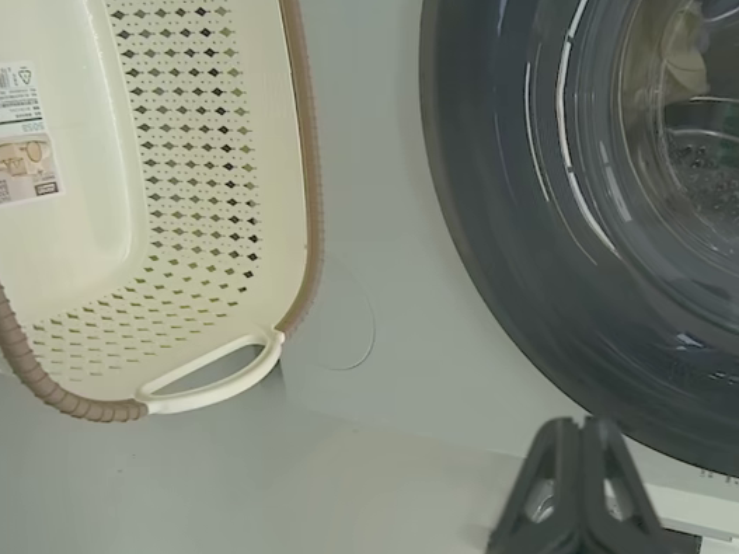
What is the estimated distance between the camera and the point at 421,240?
517 mm

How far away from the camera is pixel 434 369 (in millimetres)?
539

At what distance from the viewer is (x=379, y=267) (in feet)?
1.75

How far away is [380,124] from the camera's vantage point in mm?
497

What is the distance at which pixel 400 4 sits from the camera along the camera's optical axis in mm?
467

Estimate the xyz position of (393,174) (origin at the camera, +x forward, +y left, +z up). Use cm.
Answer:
(50.7, -1.9, 7.2)

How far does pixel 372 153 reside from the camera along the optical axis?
19.89 inches

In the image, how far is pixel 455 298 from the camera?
0.52 meters

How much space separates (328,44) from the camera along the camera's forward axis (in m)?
0.49

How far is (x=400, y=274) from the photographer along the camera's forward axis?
0.53 m
